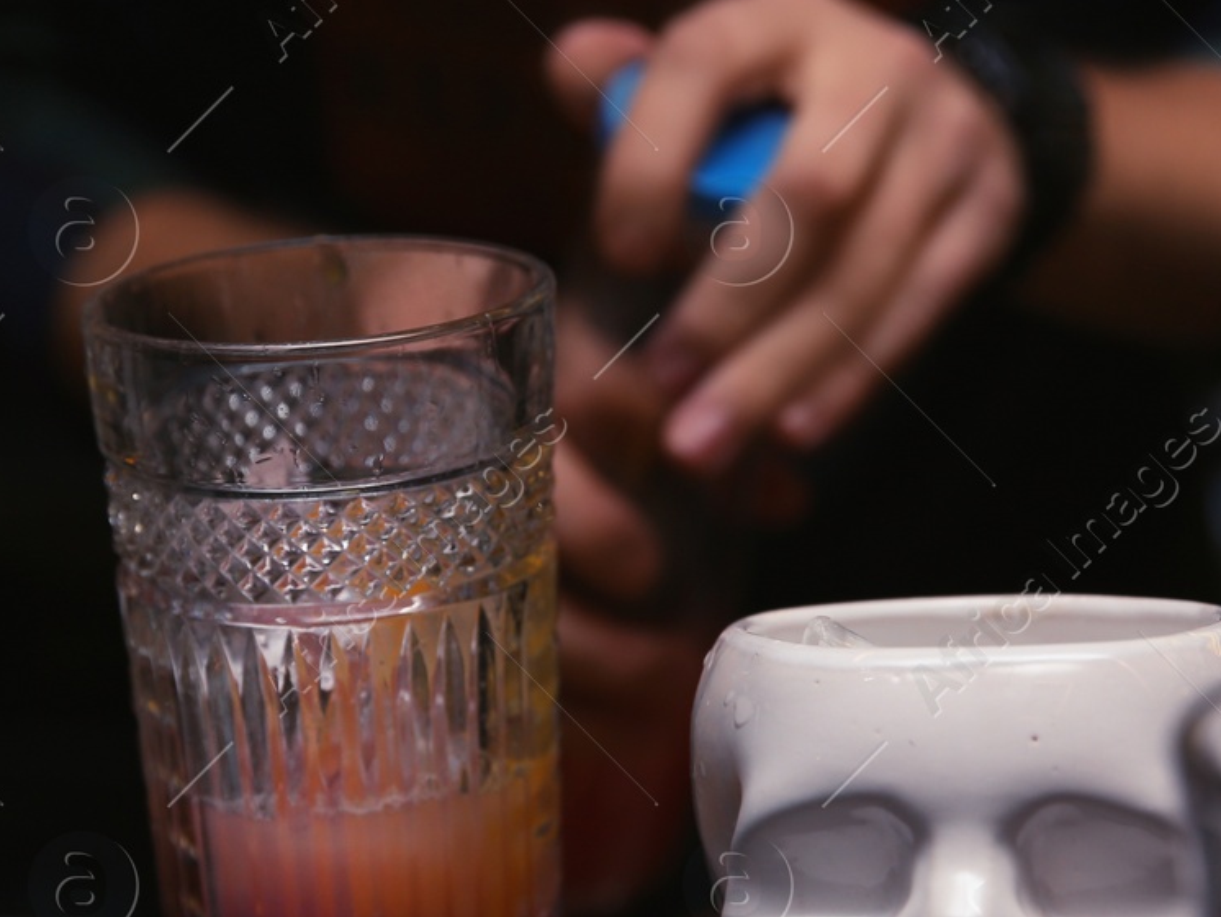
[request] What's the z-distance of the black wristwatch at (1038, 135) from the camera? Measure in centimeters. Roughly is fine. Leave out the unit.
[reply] 88
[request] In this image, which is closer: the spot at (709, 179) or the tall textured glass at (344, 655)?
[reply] tall textured glass at (344, 655)
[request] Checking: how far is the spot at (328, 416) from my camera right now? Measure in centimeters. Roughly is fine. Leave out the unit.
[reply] 65
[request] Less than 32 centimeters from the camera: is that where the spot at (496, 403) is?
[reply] No
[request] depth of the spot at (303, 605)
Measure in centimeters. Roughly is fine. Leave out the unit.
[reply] 64
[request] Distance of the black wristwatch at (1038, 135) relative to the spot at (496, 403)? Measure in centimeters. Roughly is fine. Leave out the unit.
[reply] 27
